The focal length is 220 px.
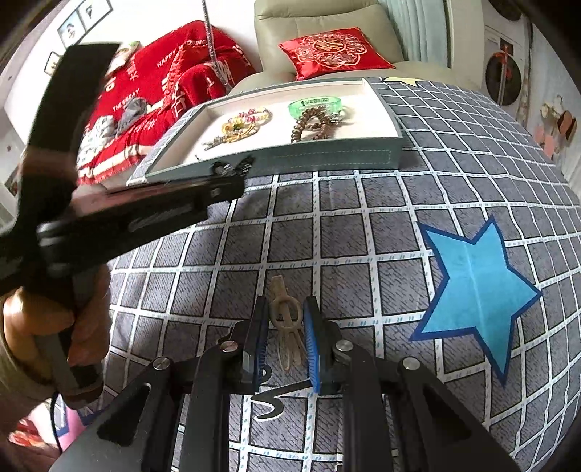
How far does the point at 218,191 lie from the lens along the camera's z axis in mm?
143

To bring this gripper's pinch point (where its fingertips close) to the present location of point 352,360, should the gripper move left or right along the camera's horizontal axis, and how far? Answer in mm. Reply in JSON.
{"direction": "right", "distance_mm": 22}

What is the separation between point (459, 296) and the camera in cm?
11.4

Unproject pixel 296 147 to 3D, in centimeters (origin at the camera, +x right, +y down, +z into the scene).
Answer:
(1.1, -8.9, 18.3)

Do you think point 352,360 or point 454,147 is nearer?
point 352,360

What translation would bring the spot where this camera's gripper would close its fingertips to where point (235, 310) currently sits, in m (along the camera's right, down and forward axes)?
(-0.035, 0.007, 0.020)

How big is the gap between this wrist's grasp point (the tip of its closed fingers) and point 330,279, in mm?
37

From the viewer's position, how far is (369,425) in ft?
0.132

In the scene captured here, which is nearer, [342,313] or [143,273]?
[342,313]

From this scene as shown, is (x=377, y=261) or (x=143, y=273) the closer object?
(x=377, y=261)

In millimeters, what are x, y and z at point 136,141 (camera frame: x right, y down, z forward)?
(-772, -558, 879)

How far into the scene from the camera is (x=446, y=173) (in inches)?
6.68

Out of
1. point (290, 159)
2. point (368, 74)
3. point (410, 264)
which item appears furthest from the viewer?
point (368, 74)

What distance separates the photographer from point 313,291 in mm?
144

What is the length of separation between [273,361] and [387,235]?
4.65 inches

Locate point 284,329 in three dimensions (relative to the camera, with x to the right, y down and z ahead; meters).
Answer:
(0.000, 0.047, 0.124)

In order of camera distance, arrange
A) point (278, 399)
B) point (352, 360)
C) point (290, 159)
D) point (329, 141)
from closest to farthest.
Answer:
point (352, 360) → point (278, 399) → point (329, 141) → point (290, 159)

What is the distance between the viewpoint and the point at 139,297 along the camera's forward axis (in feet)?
0.579

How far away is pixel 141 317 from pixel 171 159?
0.224m

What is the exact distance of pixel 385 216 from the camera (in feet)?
0.529

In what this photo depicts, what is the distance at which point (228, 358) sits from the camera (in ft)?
0.226

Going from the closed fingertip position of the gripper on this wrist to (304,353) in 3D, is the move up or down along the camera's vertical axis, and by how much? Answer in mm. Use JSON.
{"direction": "down", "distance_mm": 26}

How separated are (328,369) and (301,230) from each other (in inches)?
4.66

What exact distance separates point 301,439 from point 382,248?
0.450 ft

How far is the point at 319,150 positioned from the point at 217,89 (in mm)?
840

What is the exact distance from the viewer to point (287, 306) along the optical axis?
13.1cm
